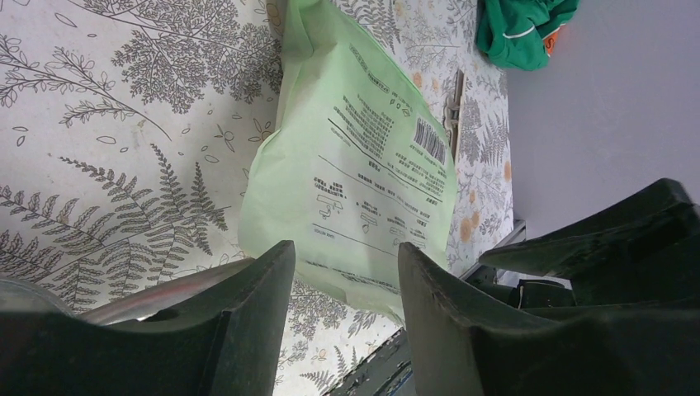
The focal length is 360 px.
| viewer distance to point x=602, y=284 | 10 inches |
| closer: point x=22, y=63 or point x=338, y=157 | point x=22, y=63 |
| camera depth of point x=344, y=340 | 13 inches |
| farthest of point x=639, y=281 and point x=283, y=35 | point x=283, y=35 |
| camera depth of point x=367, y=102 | 11 inches |
